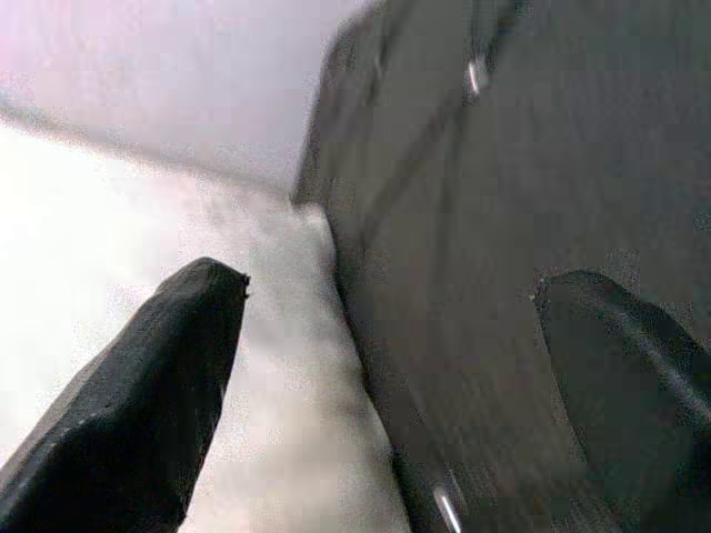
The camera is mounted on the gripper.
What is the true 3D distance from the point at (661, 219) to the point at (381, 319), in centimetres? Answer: Roughly 20.5 cm.
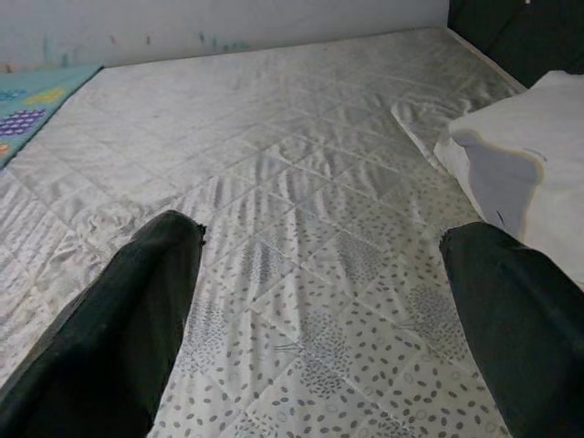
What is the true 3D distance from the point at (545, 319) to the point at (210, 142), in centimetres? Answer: Roughly 82.1 cm.
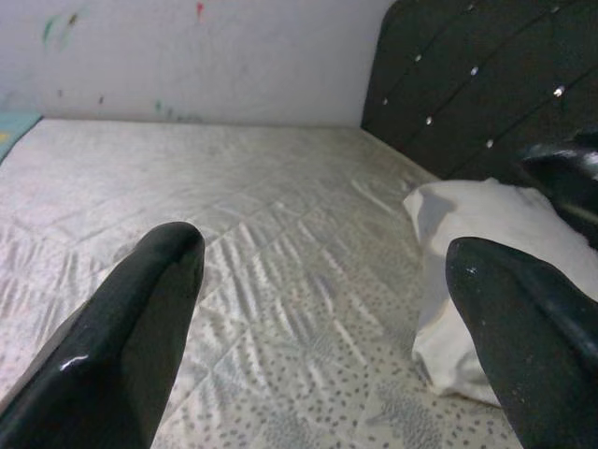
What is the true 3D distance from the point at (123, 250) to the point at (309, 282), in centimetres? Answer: Roughly 34.8 cm.
